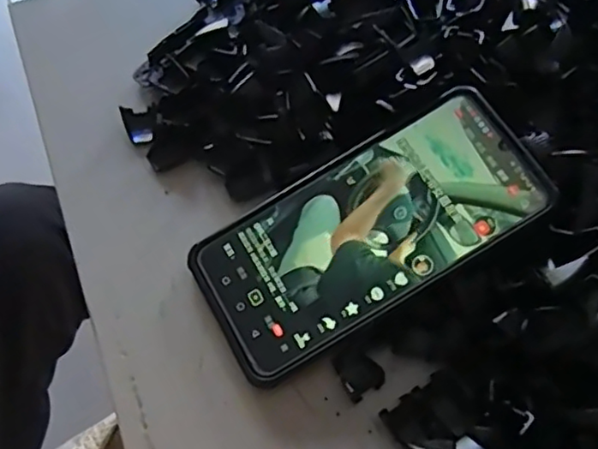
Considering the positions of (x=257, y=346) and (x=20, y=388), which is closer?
(x=257, y=346)

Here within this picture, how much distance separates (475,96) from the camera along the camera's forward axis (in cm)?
31.2

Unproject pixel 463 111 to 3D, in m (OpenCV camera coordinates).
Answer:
(0.083, -0.057, 0.308)

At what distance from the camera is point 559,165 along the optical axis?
30.0 centimetres

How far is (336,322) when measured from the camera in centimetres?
28.6

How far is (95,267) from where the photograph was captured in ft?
1.008

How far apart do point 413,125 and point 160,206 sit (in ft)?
0.457

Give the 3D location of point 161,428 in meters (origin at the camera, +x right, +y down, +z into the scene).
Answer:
(-0.063, 0.094, 0.283)

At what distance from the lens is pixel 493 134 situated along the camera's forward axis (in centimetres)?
30.4

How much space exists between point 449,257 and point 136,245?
0.516 ft

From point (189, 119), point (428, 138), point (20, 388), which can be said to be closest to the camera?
point (428, 138)

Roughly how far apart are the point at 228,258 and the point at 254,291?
0.070ft

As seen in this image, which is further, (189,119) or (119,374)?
(189,119)

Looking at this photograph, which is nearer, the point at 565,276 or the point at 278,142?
the point at 565,276

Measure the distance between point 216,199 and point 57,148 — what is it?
0.091 metres

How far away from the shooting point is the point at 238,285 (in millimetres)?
297

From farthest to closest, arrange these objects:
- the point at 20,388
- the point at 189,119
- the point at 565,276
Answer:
the point at 20,388 > the point at 189,119 > the point at 565,276

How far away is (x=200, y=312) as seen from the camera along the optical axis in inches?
12.05

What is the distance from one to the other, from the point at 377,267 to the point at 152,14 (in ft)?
0.692

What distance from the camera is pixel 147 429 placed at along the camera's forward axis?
0.282 meters

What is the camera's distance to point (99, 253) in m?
0.312

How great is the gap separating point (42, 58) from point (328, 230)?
8.06 inches

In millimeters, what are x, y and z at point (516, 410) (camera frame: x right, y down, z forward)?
(97, 83, 273)
